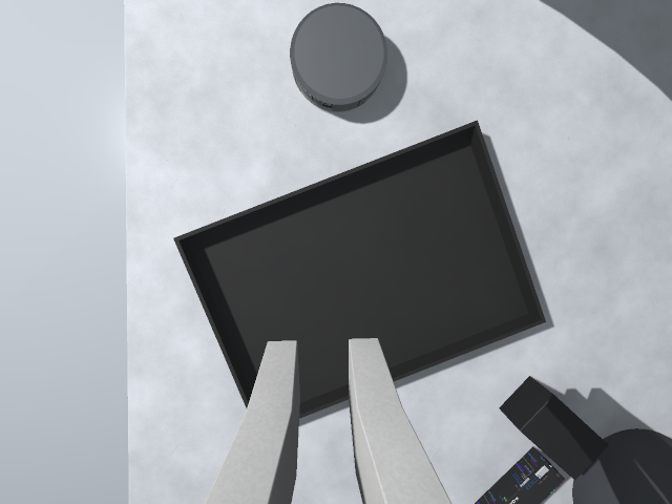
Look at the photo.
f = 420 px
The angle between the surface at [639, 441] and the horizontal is 86°.
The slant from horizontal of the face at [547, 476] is 0°.
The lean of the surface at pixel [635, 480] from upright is 2°.
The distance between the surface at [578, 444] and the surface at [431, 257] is 0.219 m.
